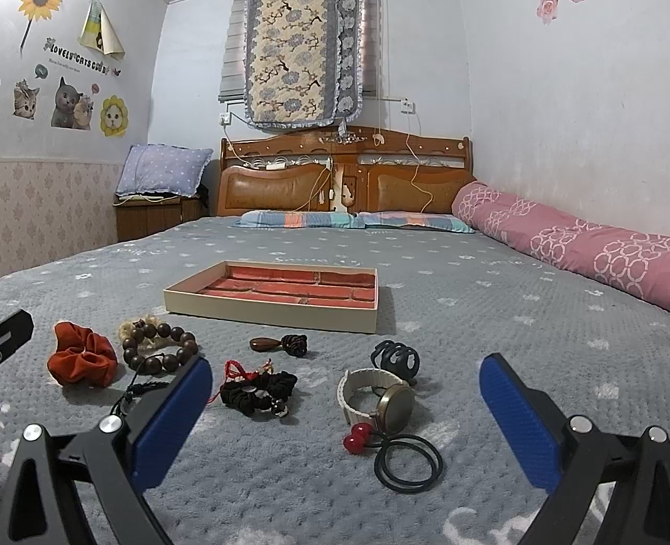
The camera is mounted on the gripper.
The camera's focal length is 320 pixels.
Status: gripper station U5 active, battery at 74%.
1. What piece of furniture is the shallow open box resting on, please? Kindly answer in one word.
Bed
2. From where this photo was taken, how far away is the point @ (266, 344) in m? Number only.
0.37
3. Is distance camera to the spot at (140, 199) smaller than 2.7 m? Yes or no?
yes
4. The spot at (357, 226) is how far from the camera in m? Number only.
1.68
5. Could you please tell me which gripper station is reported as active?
The active gripper station is U5.
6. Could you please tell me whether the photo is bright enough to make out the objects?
Yes, the scene is lit well enough to make out the objects clearly.
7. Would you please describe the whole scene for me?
The photo shows a bedroom seen from a low viewpoint, with two dark gripper fingers with blue pads in the foreground. Several small accessories, including a beaded bracelet, hair ties and a watch, are spread out near a shallow open box with a red interior. Behind them are a wooden headboard with brown padded panels, a patterned curtain and a wall decorated with cat stickers.
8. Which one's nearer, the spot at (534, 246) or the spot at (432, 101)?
spot at (534, 246)
